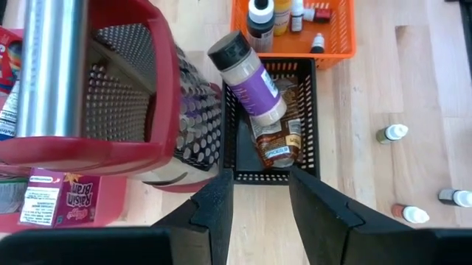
1. Is the statement 'the red handle at x=168, y=81 is to the left of the gripper, as the camera sees it' true or false?
true
2. If a pan meant to centre the Raisin Bran box at x=60, y=199 went the right way but far too far, which edge of the view would the Raisin Bran box at x=60, y=199 drift toward, right or left?
right
3. If depth is the z coordinate along the optical axis, pointing away from the lens, is the depth of the red handle at x=168, y=81 lower than that of the brown-labelled jar at x=276, y=136?
yes
4. If the brown-labelled jar at x=276, y=136 tows the red handle at x=168, y=81 behind it, which way is the pair heading in the image, right or left?
right
